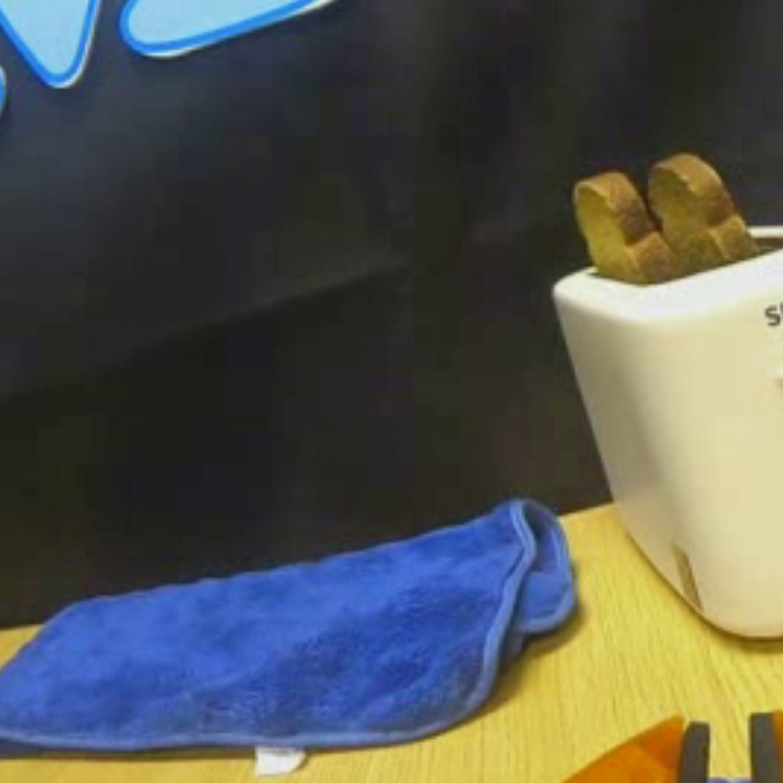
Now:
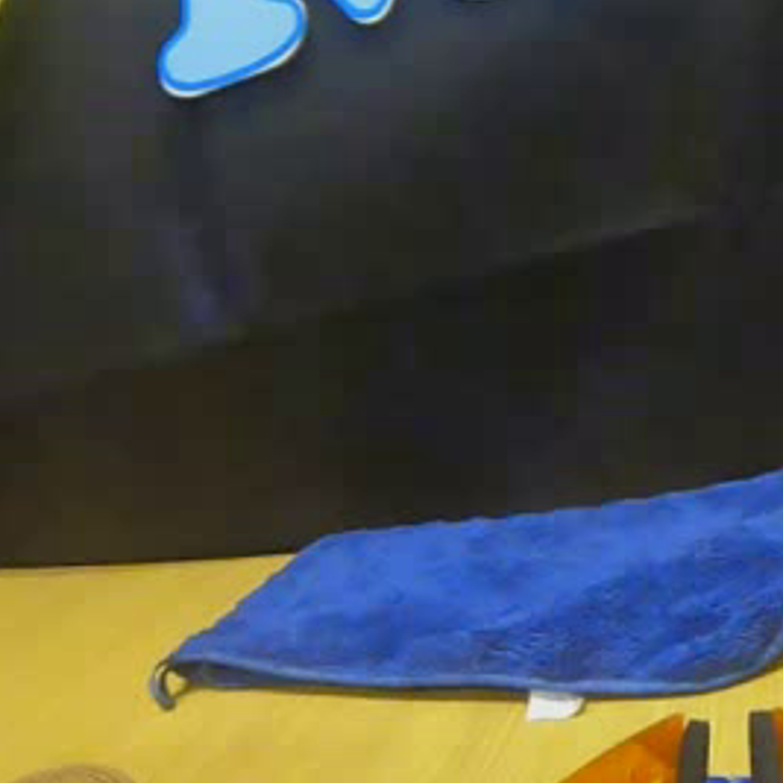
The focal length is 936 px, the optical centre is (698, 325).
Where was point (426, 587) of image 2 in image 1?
[156, 651]
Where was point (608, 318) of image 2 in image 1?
[308, 371]
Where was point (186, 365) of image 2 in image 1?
out of view
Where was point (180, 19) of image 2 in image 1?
out of view
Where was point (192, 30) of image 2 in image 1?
out of view
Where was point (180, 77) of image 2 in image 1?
out of view
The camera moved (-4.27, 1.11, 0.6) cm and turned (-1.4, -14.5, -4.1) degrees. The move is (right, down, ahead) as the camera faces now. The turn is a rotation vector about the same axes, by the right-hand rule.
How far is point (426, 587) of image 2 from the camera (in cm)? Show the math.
Same point in image 1: (156, 651)
Lens distortion: too large to triangulate
Estimated depth: about 44.9 cm
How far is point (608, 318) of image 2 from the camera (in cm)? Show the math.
Same point in image 1: (308, 371)
Lens distortion: too large to triangulate
Estimated depth: about 58.7 cm
